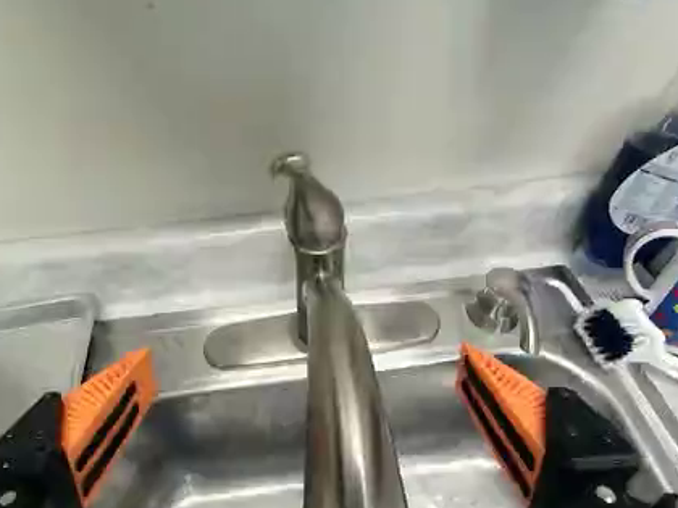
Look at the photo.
### Could you work out the distance between the faucet at pixel <351, 447> and the surface at <233, 52>, in metres? Tell me briefly.
roughly 0.292 meters

### I'd like to know which is nearer the camera: the surface at <91, 249> or the surface at <368, 374>. Answer in a sentence.
I'd say the surface at <368, 374>.

### Depth to the faucet at pixel <351, 447>, please. Use metres. Answer in a sentence.
I'd estimate 0.167 meters.

### Not the pixel distance, the real one: how far is the surface at <669, 115> from the surface at <418, 150>, in metres? Tell me briefly.
0.224 meters

